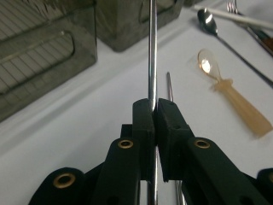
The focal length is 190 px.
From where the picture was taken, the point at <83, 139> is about 18.1 centimetres away.
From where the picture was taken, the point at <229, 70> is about 26.2 centimetres away.
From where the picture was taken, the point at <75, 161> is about 16.8 centimetres away.
